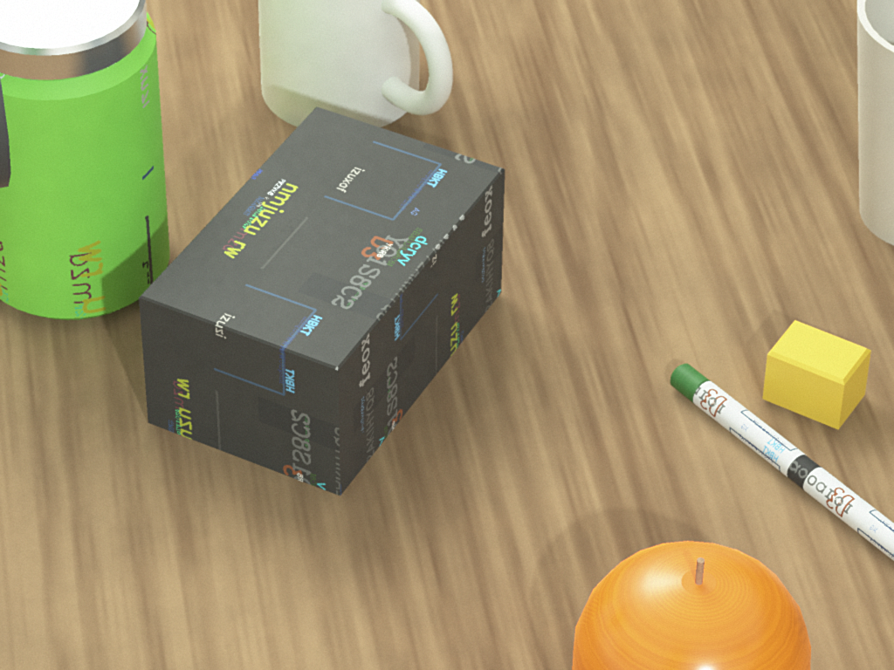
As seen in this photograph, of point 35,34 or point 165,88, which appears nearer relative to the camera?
point 35,34

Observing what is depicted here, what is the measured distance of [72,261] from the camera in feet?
3.811

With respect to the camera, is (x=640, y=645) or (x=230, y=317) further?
(x=230, y=317)

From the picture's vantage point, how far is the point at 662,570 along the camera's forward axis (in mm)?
991

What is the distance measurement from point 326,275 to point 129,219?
94 mm

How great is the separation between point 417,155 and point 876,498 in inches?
8.59

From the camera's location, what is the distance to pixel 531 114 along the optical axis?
4.238 ft

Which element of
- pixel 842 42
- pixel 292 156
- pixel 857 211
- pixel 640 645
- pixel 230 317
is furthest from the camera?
pixel 842 42

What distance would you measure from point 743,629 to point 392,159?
10.80 inches

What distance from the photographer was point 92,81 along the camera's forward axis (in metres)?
1.114

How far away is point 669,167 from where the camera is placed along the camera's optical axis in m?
1.265

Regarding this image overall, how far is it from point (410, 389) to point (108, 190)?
0.136m

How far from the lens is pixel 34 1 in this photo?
112.3cm

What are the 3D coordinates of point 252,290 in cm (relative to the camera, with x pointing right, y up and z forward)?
(-7.1, 1.6, 110.6)

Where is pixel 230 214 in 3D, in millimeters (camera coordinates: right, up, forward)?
(-81, 45, 1138)

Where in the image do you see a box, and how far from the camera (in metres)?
[323, 298], 1.102 metres

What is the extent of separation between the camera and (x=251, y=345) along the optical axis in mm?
1089

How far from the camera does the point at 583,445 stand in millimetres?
1139
